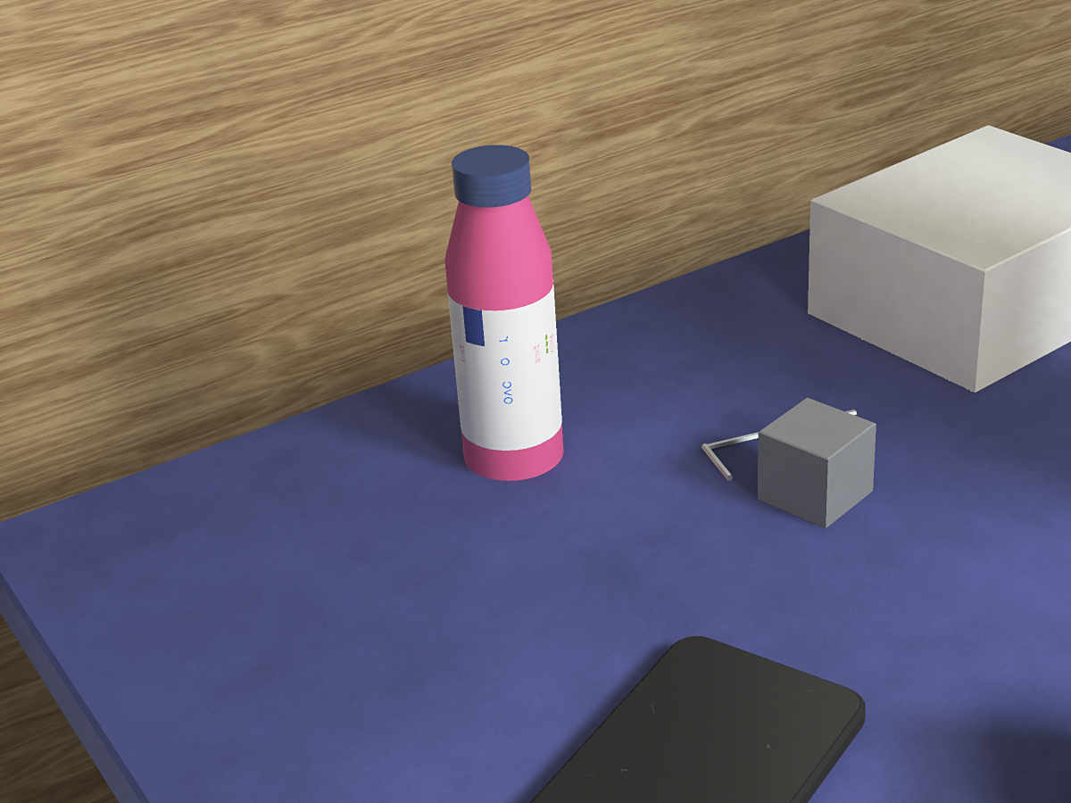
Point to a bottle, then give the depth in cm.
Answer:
[502, 318], 67.6 cm

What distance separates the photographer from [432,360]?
1215 mm

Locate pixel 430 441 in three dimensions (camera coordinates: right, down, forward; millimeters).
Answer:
(-45, 17, 746)

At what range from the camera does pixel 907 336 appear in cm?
77.3

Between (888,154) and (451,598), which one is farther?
(888,154)

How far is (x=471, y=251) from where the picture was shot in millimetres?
667

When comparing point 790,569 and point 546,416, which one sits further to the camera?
point 546,416

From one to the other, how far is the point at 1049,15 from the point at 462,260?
2.989ft

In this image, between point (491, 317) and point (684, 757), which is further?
point (491, 317)

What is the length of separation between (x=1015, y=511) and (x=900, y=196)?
0.18m

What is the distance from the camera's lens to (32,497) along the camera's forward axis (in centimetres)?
108.6

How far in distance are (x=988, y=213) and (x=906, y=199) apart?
38 millimetres

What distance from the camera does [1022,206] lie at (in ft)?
2.53

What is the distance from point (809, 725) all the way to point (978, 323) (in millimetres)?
240

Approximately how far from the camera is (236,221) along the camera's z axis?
1084mm

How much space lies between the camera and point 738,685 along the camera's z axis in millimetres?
585

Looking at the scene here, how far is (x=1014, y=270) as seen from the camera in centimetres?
73.4

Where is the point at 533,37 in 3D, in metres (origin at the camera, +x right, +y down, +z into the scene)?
(-0.001, -0.243, 1.149)
